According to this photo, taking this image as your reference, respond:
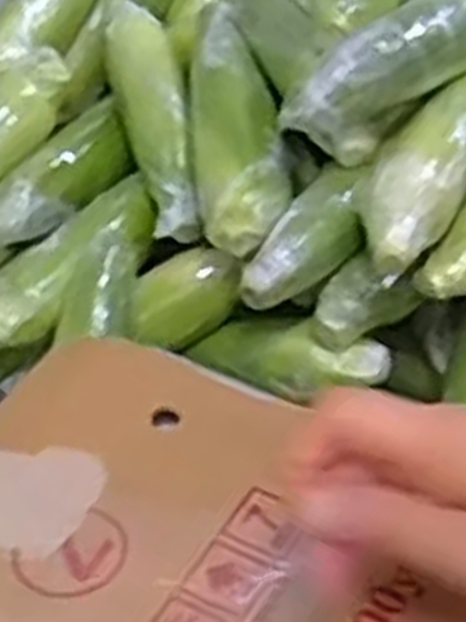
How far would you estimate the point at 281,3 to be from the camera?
915 millimetres

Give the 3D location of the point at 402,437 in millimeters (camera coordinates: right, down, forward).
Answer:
(56, 42, 386)

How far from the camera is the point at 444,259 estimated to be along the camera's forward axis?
2.523 ft

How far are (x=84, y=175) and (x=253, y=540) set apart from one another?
54.4cm

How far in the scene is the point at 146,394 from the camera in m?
0.525

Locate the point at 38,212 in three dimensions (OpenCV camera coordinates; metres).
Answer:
(-0.144, -0.072, 0.902)

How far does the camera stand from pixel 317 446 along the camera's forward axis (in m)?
0.388

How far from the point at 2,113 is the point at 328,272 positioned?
28.3 centimetres

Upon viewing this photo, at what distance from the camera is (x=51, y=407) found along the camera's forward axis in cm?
52.0

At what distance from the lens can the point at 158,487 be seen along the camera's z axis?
48.3 cm

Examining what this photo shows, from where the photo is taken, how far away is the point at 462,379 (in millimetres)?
811

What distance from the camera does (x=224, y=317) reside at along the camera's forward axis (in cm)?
85.3

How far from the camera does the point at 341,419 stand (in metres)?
0.387

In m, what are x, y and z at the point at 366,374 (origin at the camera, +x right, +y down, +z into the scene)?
(0.093, 0.045, 0.822)
